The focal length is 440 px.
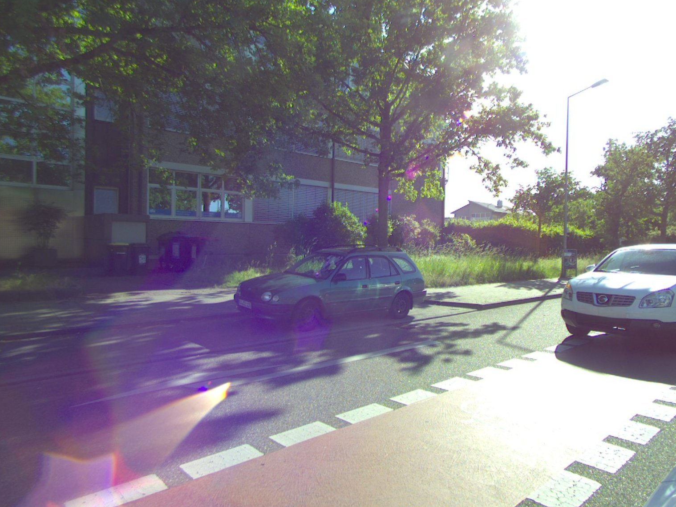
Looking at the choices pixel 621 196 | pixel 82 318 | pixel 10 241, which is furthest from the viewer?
pixel 621 196

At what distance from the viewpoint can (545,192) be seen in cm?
2311

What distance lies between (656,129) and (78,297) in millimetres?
47410

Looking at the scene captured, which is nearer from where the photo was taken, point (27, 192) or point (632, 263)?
point (632, 263)

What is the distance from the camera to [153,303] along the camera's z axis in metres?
9.25

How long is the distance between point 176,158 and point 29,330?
13973mm

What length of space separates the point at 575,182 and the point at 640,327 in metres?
19.6

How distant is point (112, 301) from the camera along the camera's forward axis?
9268mm

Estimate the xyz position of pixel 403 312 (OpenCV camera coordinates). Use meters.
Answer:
(1.40, 1.20, 9.38)

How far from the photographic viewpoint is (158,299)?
9661mm

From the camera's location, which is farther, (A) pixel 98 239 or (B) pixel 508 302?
(A) pixel 98 239

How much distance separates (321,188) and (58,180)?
12.7 metres

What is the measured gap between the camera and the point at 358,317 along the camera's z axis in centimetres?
904

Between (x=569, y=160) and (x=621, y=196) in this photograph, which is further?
(x=621, y=196)

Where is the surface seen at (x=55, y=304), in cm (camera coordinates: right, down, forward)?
(-548, 96, 860)

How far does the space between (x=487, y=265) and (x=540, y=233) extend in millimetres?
8951

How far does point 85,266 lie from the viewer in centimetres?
1430

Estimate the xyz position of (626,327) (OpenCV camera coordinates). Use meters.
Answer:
(4.28, 1.06, 6.59)

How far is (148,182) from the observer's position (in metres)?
18.8

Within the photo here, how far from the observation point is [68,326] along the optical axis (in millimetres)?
6983

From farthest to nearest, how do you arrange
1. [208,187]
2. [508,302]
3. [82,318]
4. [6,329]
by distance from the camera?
[208,187], [508,302], [82,318], [6,329]

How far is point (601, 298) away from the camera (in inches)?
272

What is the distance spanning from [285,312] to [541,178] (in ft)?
72.0
